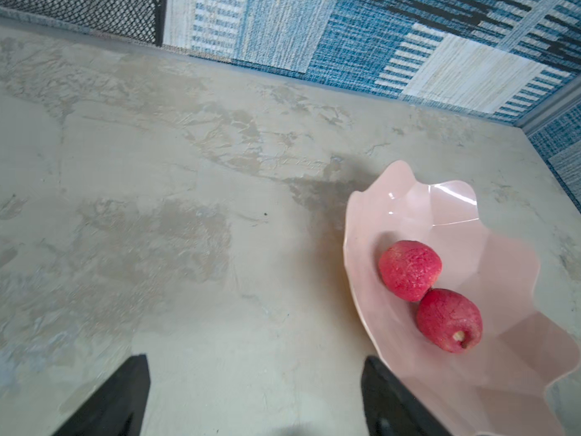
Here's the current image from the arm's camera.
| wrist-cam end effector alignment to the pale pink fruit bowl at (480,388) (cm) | right by 21.4, then down by 16.6 |
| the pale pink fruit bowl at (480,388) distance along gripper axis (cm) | 10.0 |
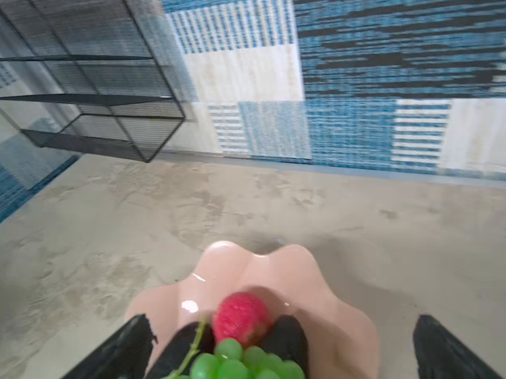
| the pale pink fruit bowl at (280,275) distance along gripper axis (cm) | 15.6 |
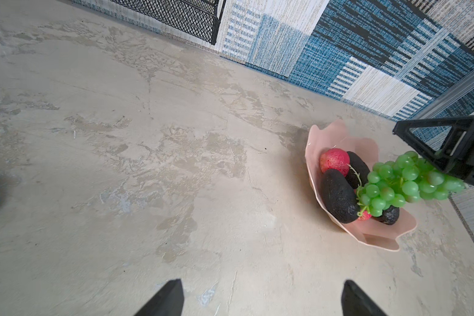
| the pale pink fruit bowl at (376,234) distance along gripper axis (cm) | 23.0 |
